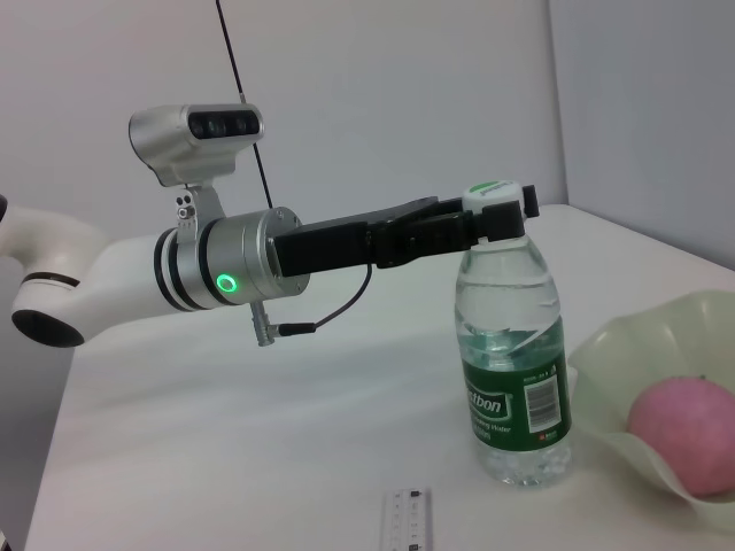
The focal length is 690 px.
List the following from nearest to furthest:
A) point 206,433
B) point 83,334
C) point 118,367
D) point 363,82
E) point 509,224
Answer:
point 509,224 → point 83,334 → point 206,433 → point 118,367 → point 363,82

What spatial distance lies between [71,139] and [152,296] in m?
0.35

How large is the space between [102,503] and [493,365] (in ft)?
0.93

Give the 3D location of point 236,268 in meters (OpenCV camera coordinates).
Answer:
(-0.083, -0.006, 0.415)

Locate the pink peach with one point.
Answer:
(688, 426)

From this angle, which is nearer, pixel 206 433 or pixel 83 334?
pixel 83 334

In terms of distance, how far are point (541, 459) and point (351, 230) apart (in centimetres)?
17.2

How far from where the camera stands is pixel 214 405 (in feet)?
1.86

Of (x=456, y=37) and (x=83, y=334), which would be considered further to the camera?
(x=456, y=37)

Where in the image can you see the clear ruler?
(404, 522)

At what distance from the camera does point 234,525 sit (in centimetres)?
42.9

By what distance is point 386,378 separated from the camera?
1.835 ft

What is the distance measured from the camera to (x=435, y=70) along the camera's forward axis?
2.587 ft

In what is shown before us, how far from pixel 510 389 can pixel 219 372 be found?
1.040 feet

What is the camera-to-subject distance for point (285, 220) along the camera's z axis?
0.43 meters

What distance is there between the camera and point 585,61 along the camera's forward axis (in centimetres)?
75.2

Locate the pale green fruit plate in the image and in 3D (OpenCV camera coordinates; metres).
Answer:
[620, 362], at (0.157, 0.054, 0.447)

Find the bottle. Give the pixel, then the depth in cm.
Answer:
(516, 367), 38.1 cm

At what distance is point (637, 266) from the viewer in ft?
2.19

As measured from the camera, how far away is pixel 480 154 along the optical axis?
0.84 metres

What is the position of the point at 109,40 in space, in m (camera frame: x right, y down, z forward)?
(-0.259, -0.232, 0.685)
